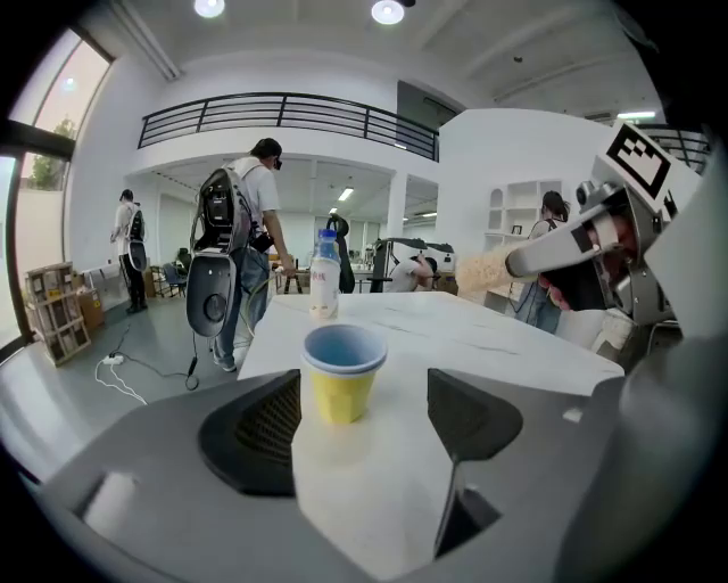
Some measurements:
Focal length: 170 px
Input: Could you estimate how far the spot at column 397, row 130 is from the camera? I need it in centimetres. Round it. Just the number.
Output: 262
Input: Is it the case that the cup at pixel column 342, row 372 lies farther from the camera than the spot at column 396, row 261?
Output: no
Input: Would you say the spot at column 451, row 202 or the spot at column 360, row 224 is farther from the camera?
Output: spot at column 360, row 224
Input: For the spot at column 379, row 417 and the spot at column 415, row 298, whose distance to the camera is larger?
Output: spot at column 415, row 298
